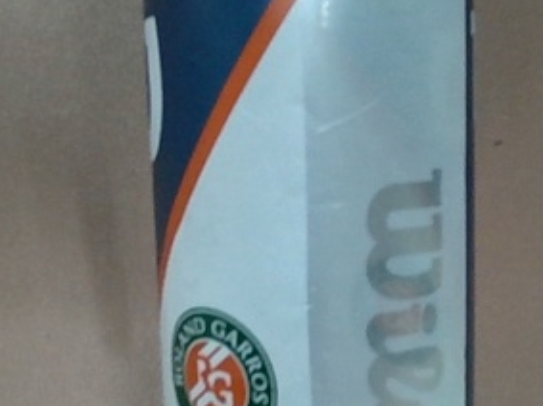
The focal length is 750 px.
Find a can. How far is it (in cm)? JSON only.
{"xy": [309, 18], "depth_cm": 13.4}
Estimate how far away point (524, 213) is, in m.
0.222
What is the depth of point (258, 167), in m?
0.140
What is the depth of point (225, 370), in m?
0.149
